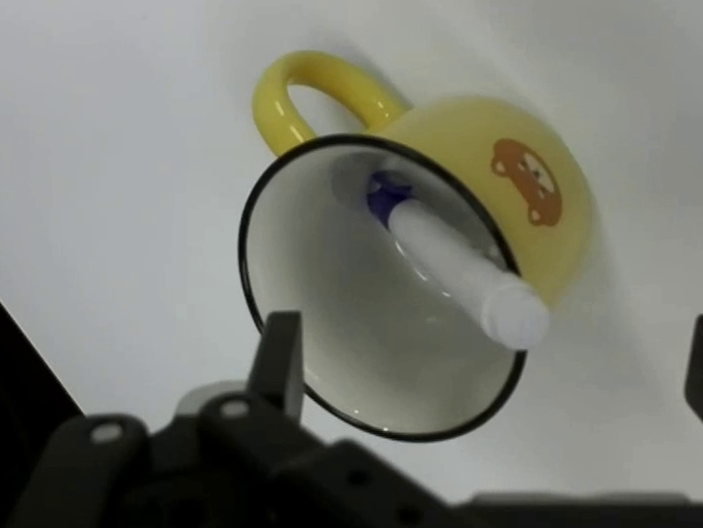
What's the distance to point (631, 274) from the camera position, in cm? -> 25.5 cm
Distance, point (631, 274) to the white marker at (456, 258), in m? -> 0.098 m
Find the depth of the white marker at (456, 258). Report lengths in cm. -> 18.9 cm
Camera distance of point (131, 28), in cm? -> 34.0 cm
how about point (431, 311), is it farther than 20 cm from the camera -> yes
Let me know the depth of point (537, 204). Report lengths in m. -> 0.210 m
